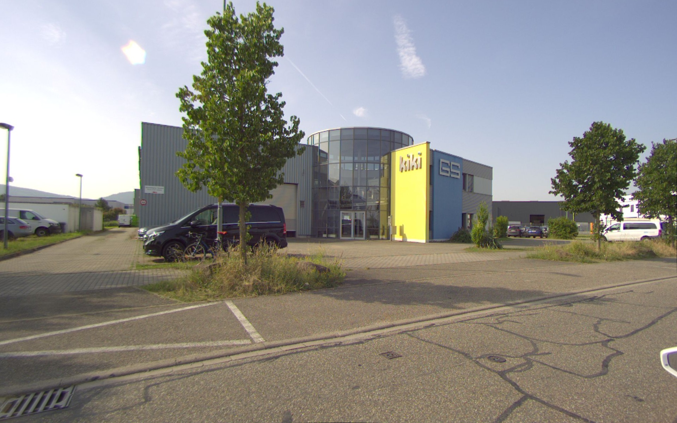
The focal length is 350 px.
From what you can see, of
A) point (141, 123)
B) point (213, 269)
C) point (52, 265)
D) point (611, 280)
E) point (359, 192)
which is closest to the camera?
point (213, 269)

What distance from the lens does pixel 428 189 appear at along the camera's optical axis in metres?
26.4

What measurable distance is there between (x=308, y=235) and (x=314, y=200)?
358cm

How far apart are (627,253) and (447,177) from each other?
46.8 feet

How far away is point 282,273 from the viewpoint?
7.56 metres

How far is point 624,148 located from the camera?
14.5 m

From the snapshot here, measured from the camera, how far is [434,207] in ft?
88.1

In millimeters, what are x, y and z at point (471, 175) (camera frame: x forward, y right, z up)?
(31628, 11865, 3411)

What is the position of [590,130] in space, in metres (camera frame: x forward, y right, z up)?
(14.90, 10.70, 3.44)

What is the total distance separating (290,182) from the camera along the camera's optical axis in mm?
29970

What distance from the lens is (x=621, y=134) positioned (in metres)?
14.6

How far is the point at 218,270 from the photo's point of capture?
7.37 m

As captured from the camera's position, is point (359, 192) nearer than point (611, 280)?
No

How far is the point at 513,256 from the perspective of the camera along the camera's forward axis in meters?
13.4

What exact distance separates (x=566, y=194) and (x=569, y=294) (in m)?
9.92

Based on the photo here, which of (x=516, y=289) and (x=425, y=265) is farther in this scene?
(x=425, y=265)

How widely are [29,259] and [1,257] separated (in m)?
1.83

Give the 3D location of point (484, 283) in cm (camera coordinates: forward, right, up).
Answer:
(817, 337, -158)

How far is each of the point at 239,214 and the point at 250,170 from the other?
1.05 metres

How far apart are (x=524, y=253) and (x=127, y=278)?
13910mm

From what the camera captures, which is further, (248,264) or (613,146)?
(613,146)

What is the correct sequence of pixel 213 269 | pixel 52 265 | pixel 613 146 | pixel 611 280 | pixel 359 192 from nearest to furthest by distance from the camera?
pixel 213 269, pixel 611 280, pixel 52 265, pixel 613 146, pixel 359 192

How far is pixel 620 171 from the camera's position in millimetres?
14532
